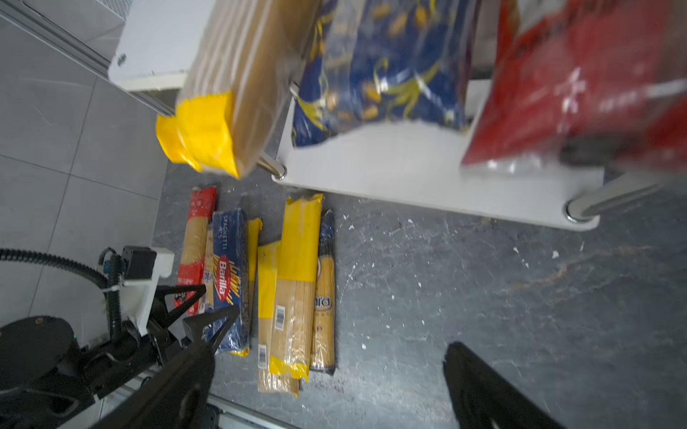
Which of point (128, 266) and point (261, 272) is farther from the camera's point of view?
point (261, 272)

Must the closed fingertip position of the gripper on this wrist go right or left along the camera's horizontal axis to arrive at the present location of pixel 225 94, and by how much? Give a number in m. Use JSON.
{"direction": "left", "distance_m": 0.043}

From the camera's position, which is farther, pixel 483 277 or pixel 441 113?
pixel 483 277

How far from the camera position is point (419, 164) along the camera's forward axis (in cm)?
39.0

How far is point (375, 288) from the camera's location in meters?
0.44

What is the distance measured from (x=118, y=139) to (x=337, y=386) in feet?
2.75

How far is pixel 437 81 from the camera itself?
78 mm

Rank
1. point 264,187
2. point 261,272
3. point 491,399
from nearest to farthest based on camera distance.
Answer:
point 491,399 → point 261,272 → point 264,187

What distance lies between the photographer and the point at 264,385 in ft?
1.49

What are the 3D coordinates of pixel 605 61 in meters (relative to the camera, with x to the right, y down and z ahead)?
(0.071, -0.037, 0.062)

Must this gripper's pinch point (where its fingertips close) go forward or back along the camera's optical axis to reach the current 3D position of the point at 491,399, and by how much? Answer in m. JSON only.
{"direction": "back", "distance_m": 0.028}

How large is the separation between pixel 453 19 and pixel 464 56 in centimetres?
1.2

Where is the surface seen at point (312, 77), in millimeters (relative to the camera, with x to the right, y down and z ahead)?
(-7, -56, 105)

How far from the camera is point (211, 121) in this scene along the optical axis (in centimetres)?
10.6

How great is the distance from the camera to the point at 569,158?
7.6 cm

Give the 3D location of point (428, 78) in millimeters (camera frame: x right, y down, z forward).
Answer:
(32, -41, 78)

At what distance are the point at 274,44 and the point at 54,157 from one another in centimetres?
79.0

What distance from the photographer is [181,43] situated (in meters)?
0.20

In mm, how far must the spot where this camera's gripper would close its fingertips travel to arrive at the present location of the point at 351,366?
395

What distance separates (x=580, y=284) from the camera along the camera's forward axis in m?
0.34

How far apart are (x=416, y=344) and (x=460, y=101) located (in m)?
0.41

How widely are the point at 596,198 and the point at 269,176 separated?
54.4 centimetres

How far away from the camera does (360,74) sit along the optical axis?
9.0 cm

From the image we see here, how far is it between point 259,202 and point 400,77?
533mm

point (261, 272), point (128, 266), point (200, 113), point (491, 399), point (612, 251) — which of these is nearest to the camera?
point (491, 399)

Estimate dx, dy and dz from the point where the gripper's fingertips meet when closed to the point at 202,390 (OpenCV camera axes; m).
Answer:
(-0.039, 0.001, -0.019)

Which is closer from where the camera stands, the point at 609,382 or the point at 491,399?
the point at 491,399
